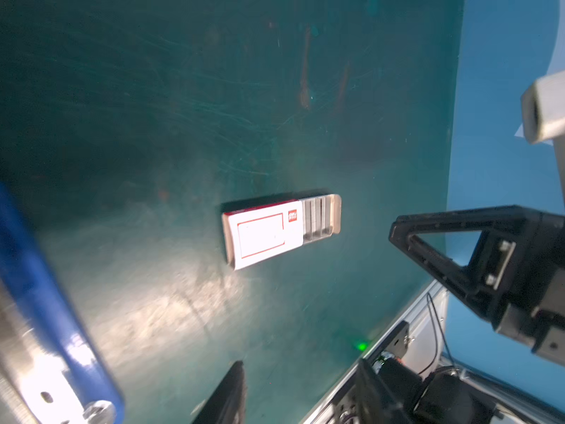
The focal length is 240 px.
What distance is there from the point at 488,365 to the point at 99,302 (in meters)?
0.739

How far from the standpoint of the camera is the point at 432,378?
303 millimetres

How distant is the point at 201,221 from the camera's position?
172mm

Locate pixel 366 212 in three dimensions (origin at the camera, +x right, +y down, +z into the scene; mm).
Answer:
(105, 3, 288)

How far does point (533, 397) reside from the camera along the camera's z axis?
440 mm

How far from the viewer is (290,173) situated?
8.32 inches

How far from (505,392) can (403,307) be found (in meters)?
0.374

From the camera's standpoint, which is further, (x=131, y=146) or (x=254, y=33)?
(x=254, y=33)

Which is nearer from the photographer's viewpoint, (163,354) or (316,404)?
(163,354)

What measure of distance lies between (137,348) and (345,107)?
0.832ft

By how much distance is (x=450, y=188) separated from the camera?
1.437ft

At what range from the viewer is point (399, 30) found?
0.892ft

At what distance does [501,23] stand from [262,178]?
16.77 inches

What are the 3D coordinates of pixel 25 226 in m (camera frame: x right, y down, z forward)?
(-0.123, 0.007, 0.124)

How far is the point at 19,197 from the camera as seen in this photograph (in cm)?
12.2

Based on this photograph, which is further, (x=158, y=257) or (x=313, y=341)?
(x=313, y=341)

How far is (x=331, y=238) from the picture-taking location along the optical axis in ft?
0.841

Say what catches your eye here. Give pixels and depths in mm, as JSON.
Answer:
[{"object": "blue stapler", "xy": [21, 293], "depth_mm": 124}]
